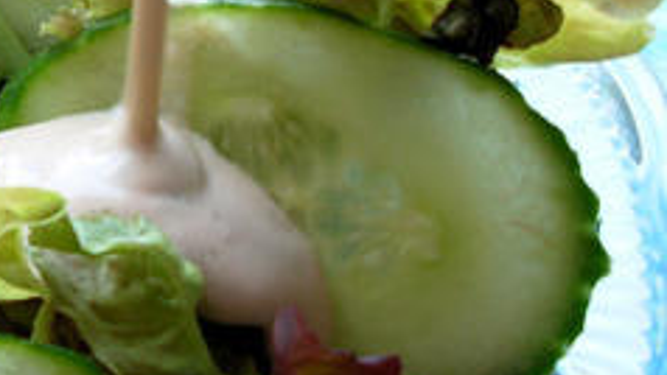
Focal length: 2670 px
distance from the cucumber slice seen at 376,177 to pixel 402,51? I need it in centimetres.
1.1 centimetres
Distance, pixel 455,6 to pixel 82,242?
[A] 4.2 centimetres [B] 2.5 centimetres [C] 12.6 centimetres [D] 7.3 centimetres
A
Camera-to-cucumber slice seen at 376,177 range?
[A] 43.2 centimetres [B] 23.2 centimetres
B
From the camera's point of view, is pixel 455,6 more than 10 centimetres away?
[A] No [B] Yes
B
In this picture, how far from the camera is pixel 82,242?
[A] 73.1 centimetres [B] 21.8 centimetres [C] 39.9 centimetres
B
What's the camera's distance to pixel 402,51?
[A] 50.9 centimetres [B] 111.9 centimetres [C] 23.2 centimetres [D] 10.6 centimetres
C
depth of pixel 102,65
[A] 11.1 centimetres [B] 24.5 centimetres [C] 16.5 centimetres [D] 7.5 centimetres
B
